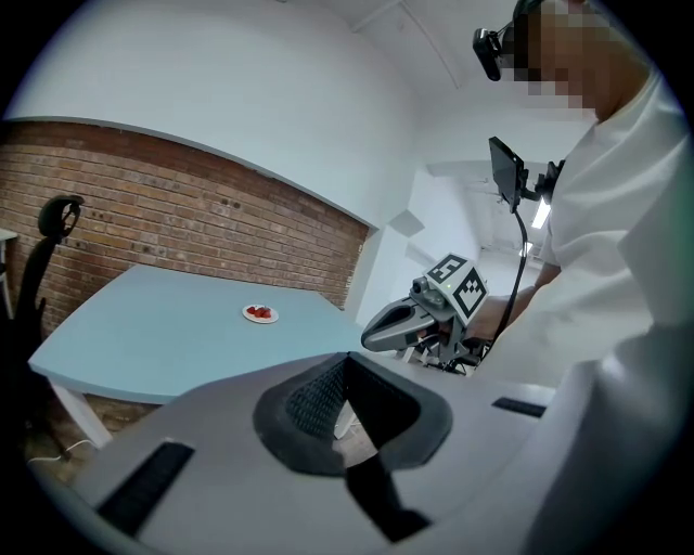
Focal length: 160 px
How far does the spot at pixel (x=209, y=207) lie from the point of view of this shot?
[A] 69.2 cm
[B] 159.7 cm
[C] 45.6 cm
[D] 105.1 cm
[A]
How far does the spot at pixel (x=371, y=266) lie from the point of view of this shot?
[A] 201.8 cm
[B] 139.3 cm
[B]
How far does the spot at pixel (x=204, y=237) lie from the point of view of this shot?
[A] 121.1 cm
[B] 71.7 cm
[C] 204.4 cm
[B]
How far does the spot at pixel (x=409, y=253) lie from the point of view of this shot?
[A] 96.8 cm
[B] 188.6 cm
[B]
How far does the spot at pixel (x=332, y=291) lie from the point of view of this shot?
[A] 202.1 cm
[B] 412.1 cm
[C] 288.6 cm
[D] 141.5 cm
[D]
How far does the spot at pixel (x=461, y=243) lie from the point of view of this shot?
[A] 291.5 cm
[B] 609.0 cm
[A]
